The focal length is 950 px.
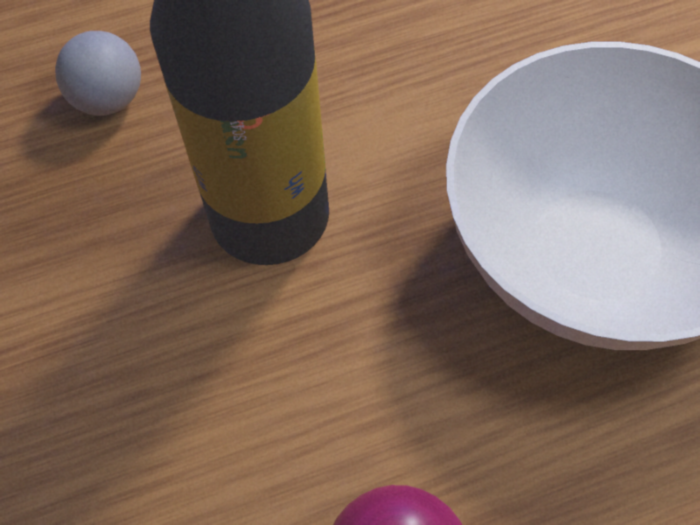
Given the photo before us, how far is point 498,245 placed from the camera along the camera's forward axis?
17.51 inches

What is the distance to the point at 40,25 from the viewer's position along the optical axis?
0.535 meters

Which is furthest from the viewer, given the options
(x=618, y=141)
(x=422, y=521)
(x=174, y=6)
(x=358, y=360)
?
(x=618, y=141)

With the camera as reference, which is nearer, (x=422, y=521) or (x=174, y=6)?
(x=174, y=6)

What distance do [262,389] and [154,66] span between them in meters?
0.199

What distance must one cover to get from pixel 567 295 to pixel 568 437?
0.219 feet

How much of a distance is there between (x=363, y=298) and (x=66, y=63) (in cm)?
18.9

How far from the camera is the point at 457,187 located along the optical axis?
0.420 m

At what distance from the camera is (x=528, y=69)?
438 millimetres

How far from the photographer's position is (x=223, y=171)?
390 millimetres

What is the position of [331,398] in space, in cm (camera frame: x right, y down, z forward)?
(-0.8, 6.1, 42.5)

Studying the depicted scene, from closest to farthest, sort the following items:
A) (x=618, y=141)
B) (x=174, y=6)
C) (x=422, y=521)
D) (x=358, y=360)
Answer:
(x=174, y=6), (x=422, y=521), (x=358, y=360), (x=618, y=141)

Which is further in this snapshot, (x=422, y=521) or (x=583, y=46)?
(x=583, y=46)

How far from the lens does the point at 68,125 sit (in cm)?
50.2

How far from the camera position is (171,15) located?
0.327m

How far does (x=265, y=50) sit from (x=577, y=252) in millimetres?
195

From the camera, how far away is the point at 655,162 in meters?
0.463

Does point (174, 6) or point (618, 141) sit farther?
point (618, 141)

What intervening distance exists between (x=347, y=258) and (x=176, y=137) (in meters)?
0.116

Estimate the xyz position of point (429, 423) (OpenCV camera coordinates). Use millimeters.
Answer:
(35, 71, 419)

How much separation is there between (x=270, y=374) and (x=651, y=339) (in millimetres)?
167

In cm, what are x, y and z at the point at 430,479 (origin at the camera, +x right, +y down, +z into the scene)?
(3.5, 9.3, 40.7)

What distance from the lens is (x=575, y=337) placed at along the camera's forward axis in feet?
1.256
